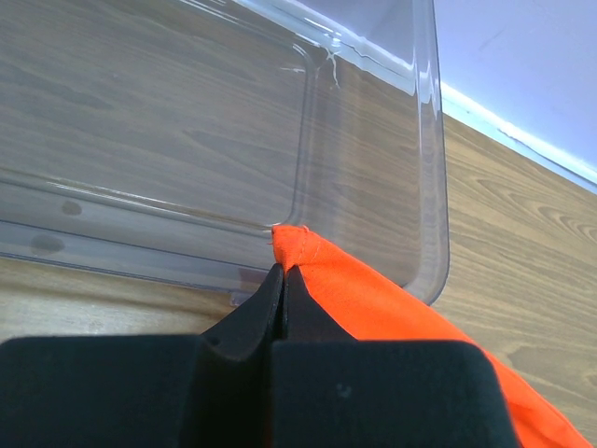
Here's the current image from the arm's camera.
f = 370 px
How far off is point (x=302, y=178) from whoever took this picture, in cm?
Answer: 29.6 centimeters
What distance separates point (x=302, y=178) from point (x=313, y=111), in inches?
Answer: 2.7 inches
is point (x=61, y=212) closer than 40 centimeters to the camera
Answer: yes
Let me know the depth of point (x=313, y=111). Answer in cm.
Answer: 32.2 centimeters
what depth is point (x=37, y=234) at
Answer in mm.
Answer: 212 millimeters
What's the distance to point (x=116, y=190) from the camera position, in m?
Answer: 0.236 meters
